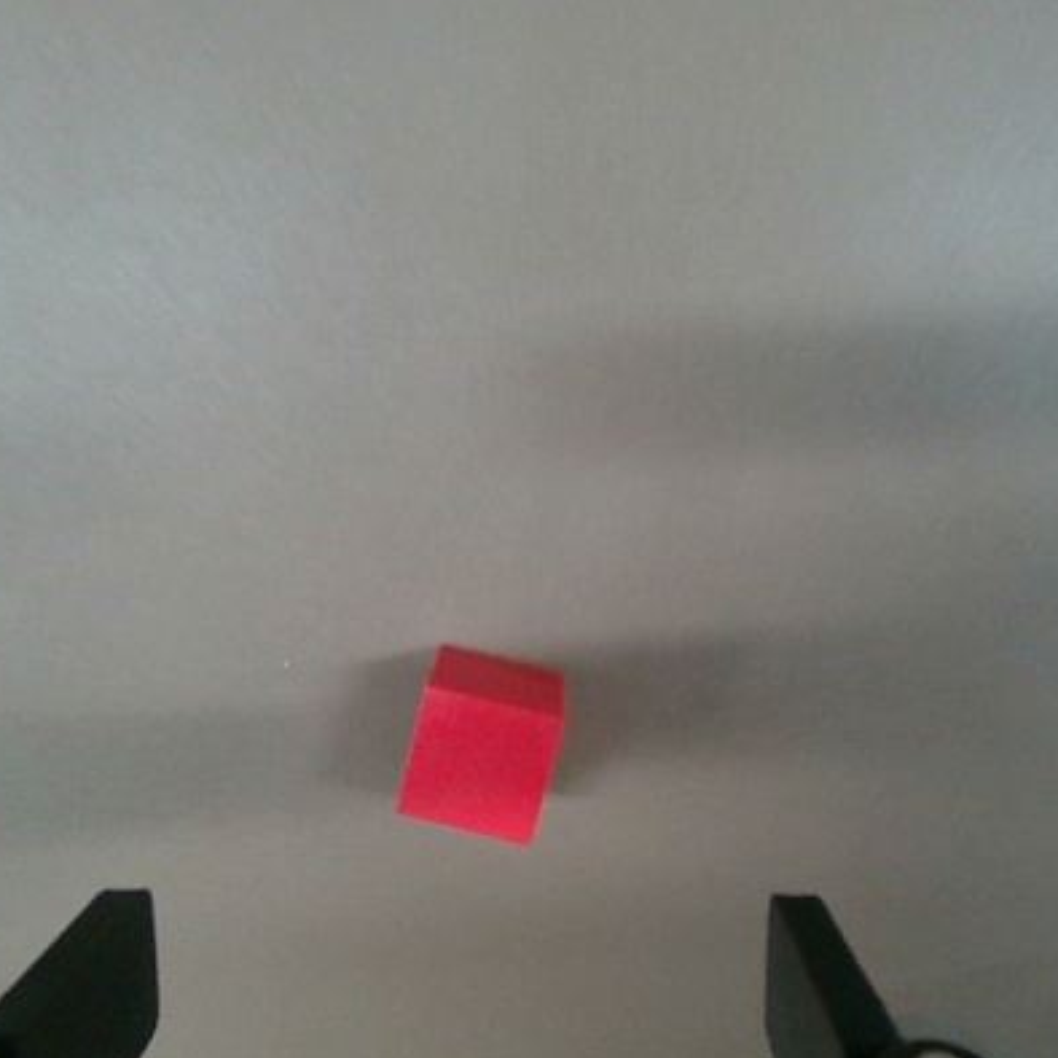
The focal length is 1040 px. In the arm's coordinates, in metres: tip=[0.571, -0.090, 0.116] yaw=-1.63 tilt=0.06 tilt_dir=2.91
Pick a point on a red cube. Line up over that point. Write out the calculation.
Red cube: at (487, 737)
Spot straight below the gripper: (490, 765)
Error right in the picture ≈ 0.000 m
Error up in the picture ≈ 0.007 m
Picture right, in the arm's axes = (cos(yaw), sin(yaw)) = (cos(-1.63), sin(-1.63)) = (-0.059, -0.998)
Picture up, in the arm's axes = (-sin(yaw), cos(yaw)) = (0.998, -0.059)
Move = error right * picture right + error up * picture up = 0.000 * (-0.059, -0.998) + 0.007 * (0.998, -0.059) = (0.007, 0.000) m
New position = tip + move = (0.571, -0.090) + (0.007, 0.000) = (0.578, -0.090) m
Distance to move = sqrt(0.007^2 + 0.000^2) = 0.007 m
Lined up to begin with (within 0.02 m)? 0.007 < 0.02, so yes
